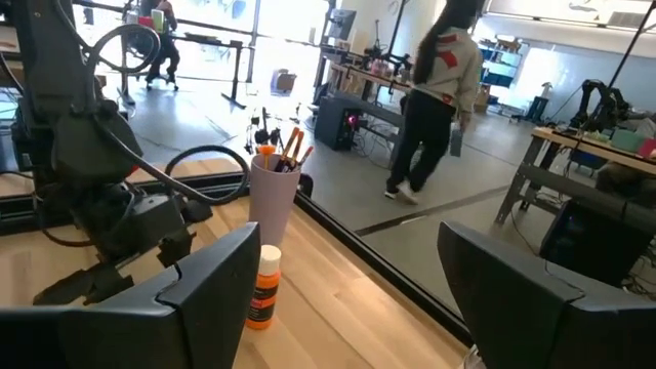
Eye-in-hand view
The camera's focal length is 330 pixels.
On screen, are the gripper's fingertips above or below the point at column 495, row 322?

In the 2D image, the gripper's fingertips are above the point at column 495, row 322.

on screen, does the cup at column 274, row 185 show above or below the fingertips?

In the image, the cup at column 274, row 185 is above the fingertips.

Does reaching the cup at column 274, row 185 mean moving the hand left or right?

Easy: left.

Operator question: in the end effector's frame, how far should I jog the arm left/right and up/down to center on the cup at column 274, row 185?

Shift 8.6 centimetres to the left and 11.8 centimetres down.

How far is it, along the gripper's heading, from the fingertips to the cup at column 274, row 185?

35.2 centimetres more.

